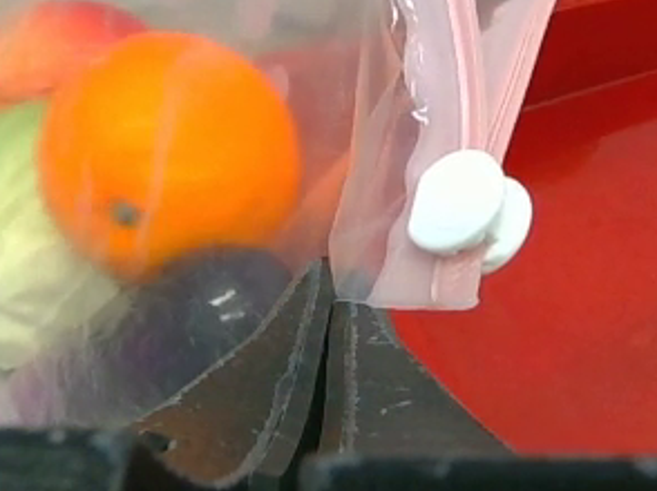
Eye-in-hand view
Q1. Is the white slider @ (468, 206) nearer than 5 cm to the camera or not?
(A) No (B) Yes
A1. A

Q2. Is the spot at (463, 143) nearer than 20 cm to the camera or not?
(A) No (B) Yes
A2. B

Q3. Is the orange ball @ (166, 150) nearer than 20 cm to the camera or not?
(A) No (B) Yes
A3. A

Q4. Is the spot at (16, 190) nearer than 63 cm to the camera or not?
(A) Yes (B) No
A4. A

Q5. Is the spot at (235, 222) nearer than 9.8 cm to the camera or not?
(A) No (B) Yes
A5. A

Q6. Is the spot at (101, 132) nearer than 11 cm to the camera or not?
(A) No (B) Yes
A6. A

